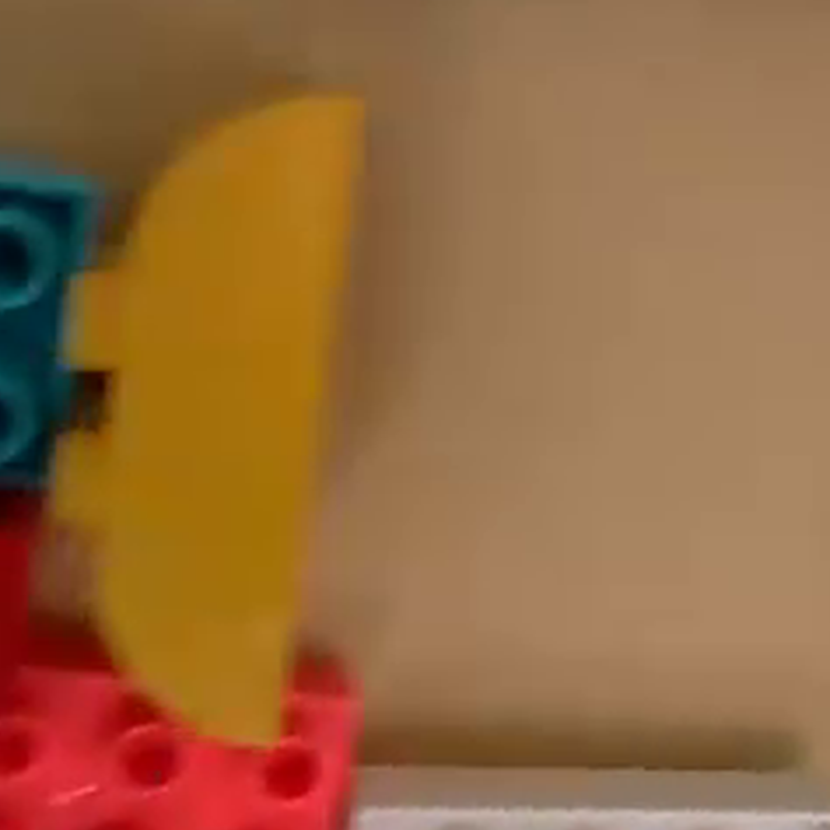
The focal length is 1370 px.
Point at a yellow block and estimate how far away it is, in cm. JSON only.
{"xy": [208, 323], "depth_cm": 13.0}
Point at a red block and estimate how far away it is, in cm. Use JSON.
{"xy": [85, 807], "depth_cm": 16.1}
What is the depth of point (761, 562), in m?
0.176
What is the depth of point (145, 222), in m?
0.129
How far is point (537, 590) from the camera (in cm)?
17.4
